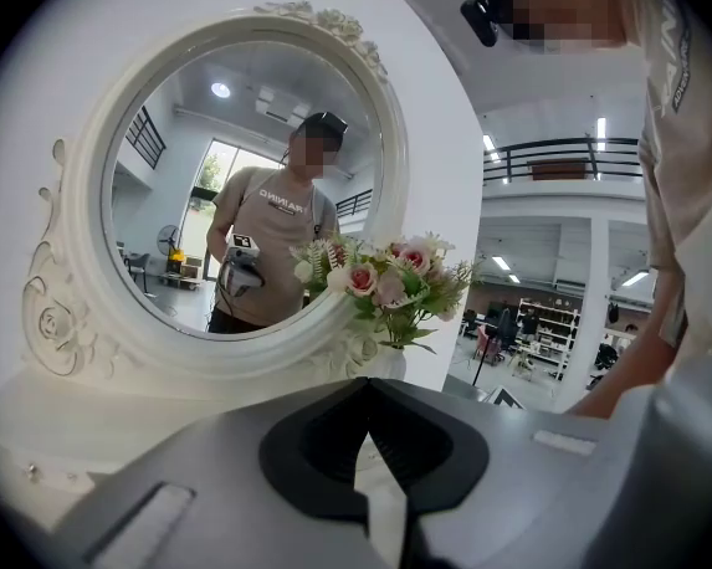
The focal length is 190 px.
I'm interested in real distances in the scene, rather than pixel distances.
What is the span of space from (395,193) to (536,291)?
627.6cm

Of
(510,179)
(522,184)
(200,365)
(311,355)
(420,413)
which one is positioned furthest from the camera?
(510,179)

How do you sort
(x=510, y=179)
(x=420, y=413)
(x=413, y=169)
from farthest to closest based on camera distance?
(x=510, y=179)
(x=413, y=169)
(x=420, y=413)

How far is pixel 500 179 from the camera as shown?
212.5 centimetres

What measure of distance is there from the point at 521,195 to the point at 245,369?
3.023 metres

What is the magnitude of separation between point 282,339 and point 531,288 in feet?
21.123

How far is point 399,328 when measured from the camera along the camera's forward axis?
284 millimetres

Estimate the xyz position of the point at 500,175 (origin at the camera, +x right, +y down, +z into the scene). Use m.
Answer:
(2.110, -1.641, 2.128)

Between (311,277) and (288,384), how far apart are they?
198 millimetres

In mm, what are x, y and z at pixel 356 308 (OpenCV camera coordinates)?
(0, 40, 308)

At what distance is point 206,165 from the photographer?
123.87 inches

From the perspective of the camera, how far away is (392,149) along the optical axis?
1.077 ft

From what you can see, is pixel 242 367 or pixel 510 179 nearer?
pixel 242 367

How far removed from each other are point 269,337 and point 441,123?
0.779 metres

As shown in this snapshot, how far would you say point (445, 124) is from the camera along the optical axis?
0.498m

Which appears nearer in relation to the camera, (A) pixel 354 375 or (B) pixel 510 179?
(A) pixel 354 375

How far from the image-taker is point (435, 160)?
0.478 metres

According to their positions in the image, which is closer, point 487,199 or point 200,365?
point 200,365

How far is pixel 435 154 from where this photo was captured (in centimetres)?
47.6

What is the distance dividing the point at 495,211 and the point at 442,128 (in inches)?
93.90

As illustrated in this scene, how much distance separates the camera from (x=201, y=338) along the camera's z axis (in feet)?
0.709

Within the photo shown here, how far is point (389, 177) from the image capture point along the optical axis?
0.341 meters

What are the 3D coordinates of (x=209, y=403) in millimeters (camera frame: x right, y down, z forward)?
(-222, 175, 212)
